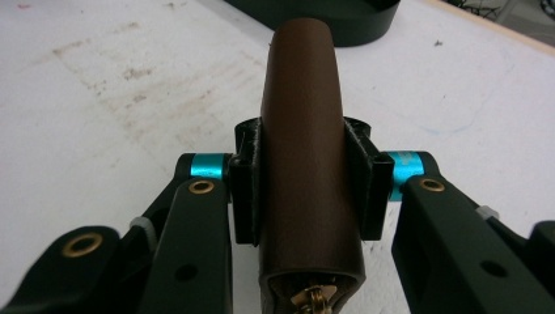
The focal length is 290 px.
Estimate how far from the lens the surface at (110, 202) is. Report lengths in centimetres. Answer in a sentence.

The surface at (110, 202) is at a depth of 16.1 cm.

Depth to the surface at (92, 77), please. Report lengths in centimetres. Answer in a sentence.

In this image, the depth of the surface at (92, 77) is roughly 22.2 cm.

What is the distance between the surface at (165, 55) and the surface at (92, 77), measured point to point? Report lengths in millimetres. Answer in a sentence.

distance from the surface at (165, 55) to the surface at (92, 77) is roughly 60 mm

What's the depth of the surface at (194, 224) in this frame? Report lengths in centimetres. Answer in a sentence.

From the viewpoint of this photo, the surface at (194, 224) is 6.3 cm away.

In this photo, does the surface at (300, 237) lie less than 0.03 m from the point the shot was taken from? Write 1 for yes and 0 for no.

0

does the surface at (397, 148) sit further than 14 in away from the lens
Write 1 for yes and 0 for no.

0

